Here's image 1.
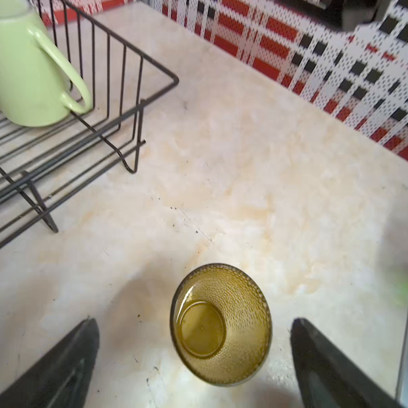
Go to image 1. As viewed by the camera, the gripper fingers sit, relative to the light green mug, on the right.
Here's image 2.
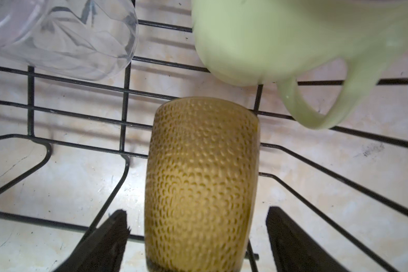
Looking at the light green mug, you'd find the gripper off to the left in this shot.
